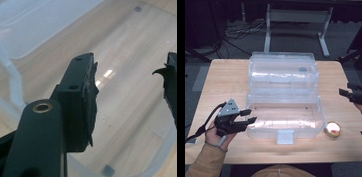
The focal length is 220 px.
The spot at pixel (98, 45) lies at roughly 0.33 m from the camera.
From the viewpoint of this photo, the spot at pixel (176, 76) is 0.10 m away.
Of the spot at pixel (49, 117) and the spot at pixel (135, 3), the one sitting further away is the spot at pixel (135, 3).
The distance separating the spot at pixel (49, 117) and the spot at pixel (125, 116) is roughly 0.20 m.
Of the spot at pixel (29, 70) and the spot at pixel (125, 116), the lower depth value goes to the spot at pixel (125, 116).
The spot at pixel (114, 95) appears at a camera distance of 0.28 m.
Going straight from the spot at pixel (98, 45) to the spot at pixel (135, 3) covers 0.13 m.
